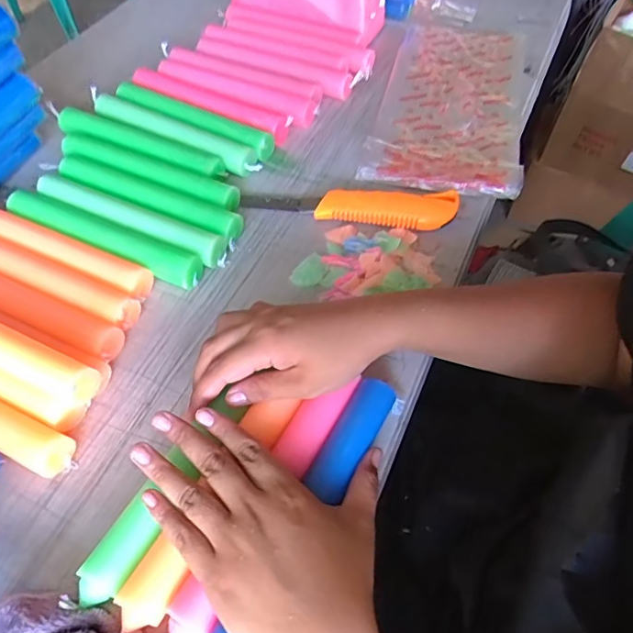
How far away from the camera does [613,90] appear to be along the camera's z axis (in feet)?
3.71

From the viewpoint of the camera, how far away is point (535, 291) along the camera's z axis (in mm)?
370

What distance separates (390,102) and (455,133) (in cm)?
8.5

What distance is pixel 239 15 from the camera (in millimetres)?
668

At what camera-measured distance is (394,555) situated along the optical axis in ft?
1.62

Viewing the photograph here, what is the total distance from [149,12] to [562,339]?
2.362 feet

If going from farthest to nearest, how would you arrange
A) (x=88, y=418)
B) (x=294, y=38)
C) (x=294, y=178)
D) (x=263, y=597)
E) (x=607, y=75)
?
(x=607, y=75), (x=294, y=38), (x=294, y=178), (x=88, y=418), (x=263, y=597)

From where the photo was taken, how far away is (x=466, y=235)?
0.48 m

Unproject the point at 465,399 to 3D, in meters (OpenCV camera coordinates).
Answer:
(0.160, 0.089, 0.541)

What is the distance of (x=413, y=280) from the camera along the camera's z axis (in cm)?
43.8

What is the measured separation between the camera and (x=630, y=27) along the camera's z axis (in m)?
1.32

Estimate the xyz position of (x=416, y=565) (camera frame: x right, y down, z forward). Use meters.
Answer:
(0.096, 0.238, 0.479)

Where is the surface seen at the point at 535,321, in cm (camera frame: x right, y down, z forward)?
(15.2, 0.4, 35.3)

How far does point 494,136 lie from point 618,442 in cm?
38.9

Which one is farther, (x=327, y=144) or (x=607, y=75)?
(x=607, y=75)

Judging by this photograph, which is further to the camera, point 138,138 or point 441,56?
point 441,56

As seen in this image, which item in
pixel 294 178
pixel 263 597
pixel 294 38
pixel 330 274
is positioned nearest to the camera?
pixel 263 597

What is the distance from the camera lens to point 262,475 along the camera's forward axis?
1.002 feet

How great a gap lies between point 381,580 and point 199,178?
0.42m

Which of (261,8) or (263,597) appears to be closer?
(263,597)

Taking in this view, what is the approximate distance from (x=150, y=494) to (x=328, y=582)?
0.388ft

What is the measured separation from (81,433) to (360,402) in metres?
0.20

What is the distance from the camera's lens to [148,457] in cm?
30.7
